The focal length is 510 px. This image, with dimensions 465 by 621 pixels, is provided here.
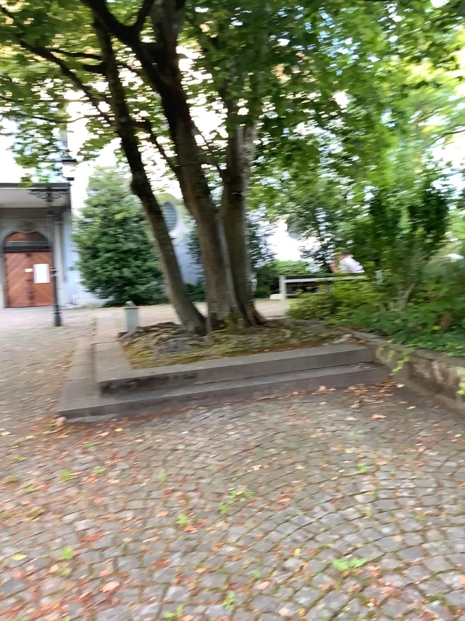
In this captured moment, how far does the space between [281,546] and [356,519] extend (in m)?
0.41

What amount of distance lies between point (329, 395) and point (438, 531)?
2298 millimetres

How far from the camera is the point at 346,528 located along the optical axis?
237cm

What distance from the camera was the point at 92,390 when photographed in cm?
488

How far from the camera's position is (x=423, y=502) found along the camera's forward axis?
101 inches

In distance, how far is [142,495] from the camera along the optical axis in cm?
289

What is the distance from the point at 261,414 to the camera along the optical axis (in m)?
4.25

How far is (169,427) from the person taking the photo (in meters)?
4.09

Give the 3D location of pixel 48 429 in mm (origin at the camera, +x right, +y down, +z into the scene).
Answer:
(-1471, 1008, 4137)

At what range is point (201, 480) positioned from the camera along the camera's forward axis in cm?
304

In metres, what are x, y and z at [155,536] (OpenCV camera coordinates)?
(-0.36, 1.11, 2.45)

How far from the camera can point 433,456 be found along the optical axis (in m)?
3.12

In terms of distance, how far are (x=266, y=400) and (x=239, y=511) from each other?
6.73 feet

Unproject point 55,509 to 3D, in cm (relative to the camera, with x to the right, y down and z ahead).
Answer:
(-95, 111, 278)

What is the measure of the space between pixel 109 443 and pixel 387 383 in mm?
2566

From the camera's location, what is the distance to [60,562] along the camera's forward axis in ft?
7.50

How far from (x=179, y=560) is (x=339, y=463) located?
1.26m
